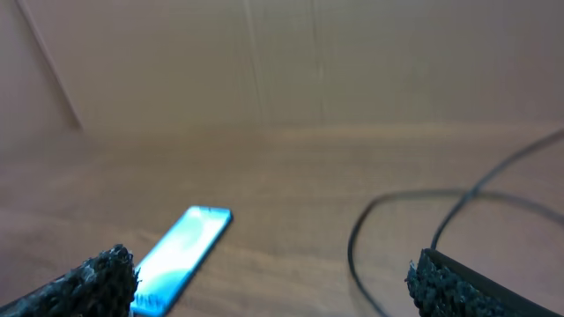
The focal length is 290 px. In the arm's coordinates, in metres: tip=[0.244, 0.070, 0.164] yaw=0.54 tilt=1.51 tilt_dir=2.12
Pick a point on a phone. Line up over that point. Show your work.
Phone: at (181, 251)
Going straight down, the gripper lands: below the image
Offset right in the image ≈ -0.148 m
Offset up in the image ≈ 0.184 m
Image right, in the arm's axes = (cos(yaw), sin(yaw)) = (cos(0.54), sin(0.54)) = (0.858, 0.514)
Image up, in the arm's axes = (-sin(yaw), cos(yaw)) = (-0.514, 0.858)
Move = offset right × image right + offset up × image up = -0.148 × (0.858, 0.514) + 0.184 × (-0.514, 0.858) = (-0.222, 0.082) m
New position = tip + move = (0.244, 0.070) + (-0.222, 0.082) = (0.022, 0.152) m
Distance to move = √((-0.222)² + 0.082²) = 0.237 m
Lined up before the move (within 0.02 m)? 0.237 ≥ 0.02, so no
